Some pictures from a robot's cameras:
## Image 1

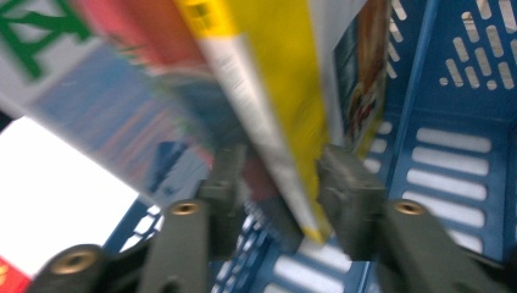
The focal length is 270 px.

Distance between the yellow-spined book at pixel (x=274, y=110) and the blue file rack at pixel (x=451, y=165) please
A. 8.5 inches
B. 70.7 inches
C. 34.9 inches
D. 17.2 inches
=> A
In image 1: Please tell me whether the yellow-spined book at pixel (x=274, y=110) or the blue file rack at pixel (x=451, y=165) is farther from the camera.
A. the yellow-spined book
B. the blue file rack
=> B
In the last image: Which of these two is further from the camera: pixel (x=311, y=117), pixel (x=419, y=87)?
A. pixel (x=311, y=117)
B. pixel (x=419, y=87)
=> B
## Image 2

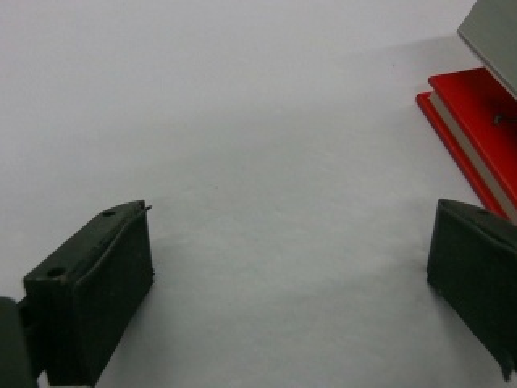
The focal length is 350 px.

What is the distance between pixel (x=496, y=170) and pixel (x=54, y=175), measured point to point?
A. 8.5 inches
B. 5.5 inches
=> B
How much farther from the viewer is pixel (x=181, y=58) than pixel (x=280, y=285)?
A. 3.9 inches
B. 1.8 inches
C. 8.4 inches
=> B
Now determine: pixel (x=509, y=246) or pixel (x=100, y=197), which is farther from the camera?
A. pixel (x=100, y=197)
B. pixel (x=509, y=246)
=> A
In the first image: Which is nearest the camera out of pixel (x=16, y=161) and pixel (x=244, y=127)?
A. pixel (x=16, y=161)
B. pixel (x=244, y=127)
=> B
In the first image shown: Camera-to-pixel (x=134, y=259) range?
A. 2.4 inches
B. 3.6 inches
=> A
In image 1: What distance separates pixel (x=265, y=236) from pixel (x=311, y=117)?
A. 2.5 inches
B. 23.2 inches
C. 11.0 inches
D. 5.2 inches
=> D
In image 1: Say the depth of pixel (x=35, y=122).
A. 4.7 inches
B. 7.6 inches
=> A
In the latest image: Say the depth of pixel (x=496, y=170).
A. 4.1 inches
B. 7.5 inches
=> A
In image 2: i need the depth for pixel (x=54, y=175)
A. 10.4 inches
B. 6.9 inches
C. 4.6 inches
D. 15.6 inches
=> C
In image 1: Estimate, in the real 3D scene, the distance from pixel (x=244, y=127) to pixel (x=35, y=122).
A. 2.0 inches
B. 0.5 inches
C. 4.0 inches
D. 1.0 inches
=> C
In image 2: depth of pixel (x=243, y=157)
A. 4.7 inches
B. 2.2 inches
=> A
